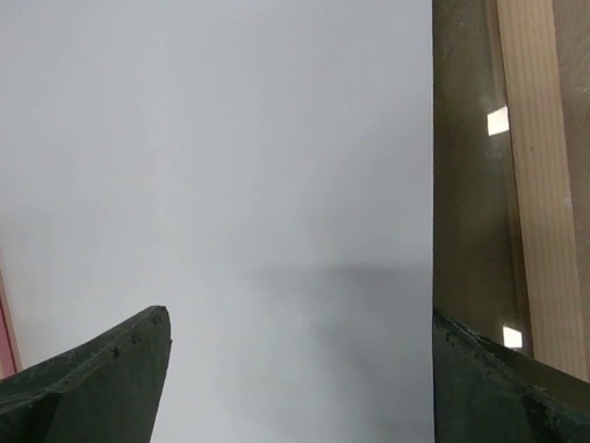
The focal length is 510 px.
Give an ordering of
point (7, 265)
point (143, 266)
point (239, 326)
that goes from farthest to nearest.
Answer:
point (7, 265)
point (143, 266)
point (239, 326)

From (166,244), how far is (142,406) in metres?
0.144

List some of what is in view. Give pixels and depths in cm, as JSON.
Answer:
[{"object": "frame rails", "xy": [538, 177], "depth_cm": 17.1}]

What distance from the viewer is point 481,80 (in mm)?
176

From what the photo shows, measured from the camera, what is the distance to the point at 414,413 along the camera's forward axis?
208 mm

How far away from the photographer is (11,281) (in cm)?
32.7

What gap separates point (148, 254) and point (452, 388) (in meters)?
0.190

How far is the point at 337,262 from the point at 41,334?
0.709 ft

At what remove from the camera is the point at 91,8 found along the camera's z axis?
0.257m

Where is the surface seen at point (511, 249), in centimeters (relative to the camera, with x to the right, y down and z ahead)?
(7.8, 1.0, 18.0)

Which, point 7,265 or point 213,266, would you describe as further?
point 7,265

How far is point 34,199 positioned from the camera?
0.991 feet

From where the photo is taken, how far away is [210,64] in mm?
228

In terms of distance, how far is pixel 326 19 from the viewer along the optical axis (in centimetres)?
19.9

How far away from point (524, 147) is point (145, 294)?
19.8 centimetres

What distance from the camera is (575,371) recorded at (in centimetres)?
17.0

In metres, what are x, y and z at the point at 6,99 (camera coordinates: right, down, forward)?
(-0.172, -0.072, 0.299)

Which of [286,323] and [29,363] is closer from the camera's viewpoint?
[286,323]
